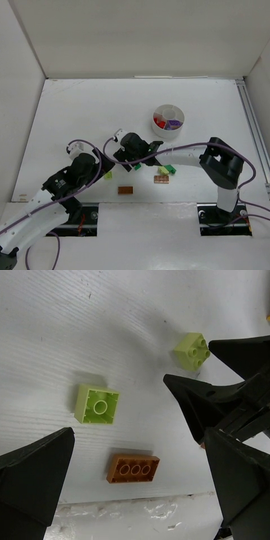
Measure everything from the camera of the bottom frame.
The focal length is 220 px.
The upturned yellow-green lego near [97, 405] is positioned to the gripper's left.
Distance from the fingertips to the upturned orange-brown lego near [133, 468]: 11.7 cm.
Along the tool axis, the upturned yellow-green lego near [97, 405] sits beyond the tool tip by 4.6 cm.
